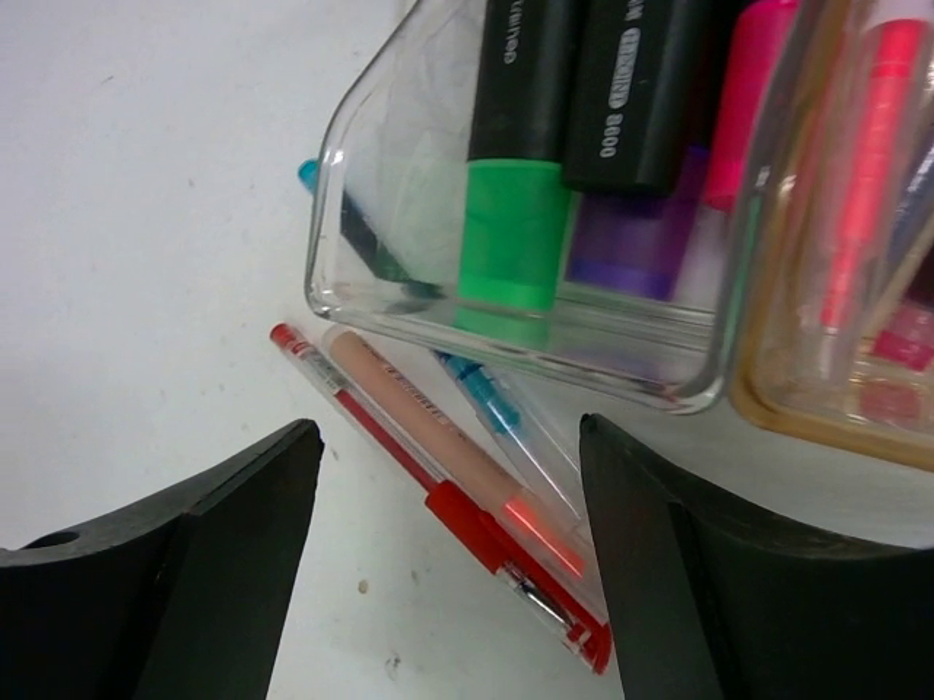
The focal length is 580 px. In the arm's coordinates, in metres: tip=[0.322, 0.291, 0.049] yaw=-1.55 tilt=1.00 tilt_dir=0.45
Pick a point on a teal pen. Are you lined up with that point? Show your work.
Teal pen: pixel (489, 401)
Spot straight below the gripper: (491, 420)
Error right in the picture: about 0.000 m
Error up in the picture: about 0.005 m
Picture right, in the arm's axes = (cos(yaw), sin(yaw)) = (cos(-1.55), sin(-1.55)) = (0.021, -1.000)
Picture up, in the arm's axes = (-sin(yaw), cos(yaw)) = (1.000, 0.021)
Move = error right * picture right + error up * picture up = 0.000 * (0.021, -1.000) + 0.005 * (1.000, 0.021) = (0.005, 0.000) m
Target = tip + move = (0.322, 0.291) + (0.005, 0.000) = (0.327, 0.291) m
Distance to move = sqrt(0.005^2 + 0.000^2) = 0.005 m
Lined up (within 0.02 m)? 0.005 < 0.02, so yes
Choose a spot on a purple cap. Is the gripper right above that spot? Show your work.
Purple cap: pixel (635, 241)
Spot straight below the gripper: (491, 420)
Error right in the picture: about 0.049 m
Error up in the picture: about 0.043 m
Picture right, in the arm's axes = (cos(yaw), sin(yaw)) = (cos(-1.55), sin(-1.55)) = (0.021, -1.000)
Picture up, in the arm's axes = (-sin(yaw), cos(yaw)) = (1.000, 0.021)
Move = error right * picture right + error up * picture up = 0.049 * (0.021, -1.000) + 0.043 * (1.000, 0.021) = (0.044, -0.048) m
Target = tip + move = (0.322, 0.291) + (0.044, -0.048) = (0.366, 0.243) m
Distance to move = sqrt(0.044^2 + (-0.048)^2) = 0.065 m
Lined up (within 0.02 m)? 0.065 >= 0.02, so no
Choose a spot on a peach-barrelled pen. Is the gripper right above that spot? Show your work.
Peach-barrelled pen: pixel (416, 416)
Spot straight below the gripper: (491, 420)
Error right in the picture: about -0.024 m
Error up in the picture: about 0.000 m
Picture right, in the arm's axes = (cos(yaw), sin(yaw)) = (cos(-1.55), sin(-1.55)) = (0.021, -1.000)
Picture up, in the arm's axes = (-sin(yaw), cos(yaw)) = (1.000, 0.021)
Move = error right * picture right + error up * picture up = -0.024 * (0.021, -1.000) + 0.000 * (1.000, 0.021) = (-0.001, 0.024) m
Target = tip + move = (0.322, 0.291) + (-0.001, 0.024) = (0.321, 0.315) m
Distance to move = sqrt((-0.001)^2 + 0.024^2) = 0.024 m
Lined up (within 0.02 m)? 0.024 >= 0.02, so no
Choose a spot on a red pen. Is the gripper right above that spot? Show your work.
Red pen: pixel (440, 503)
Spot straight below the gripper: (491, 420)
Error right in the picture: about -0.015 m
Error up in the picture: about -0.026 m
Picture right, in the arm's axes = (cos(yaw), sin(yaw)) = (cos(-1.55), sin(-1.55)) = (0.021, -1.000)
Picture up, in the arm's axes = (-sin(yaw), cos(yaw)) = (1.000, 0.021)
Move = error right * picture right + error up * picture up = -0.015 * (0.021, -1.000) + (-0.026) * (1.000, 0.021) = (-0.026, 0.014) m
Target = tip + move = (0.322, 0.291) + (-0.026, 0.014) = (0.296, 0.305) m
Distance to move = sqrt((-0.026)^2 + 0.014^2) = 0.030 m
Lined up (within 0.02 m)? 0.030 >= 0.02, so no
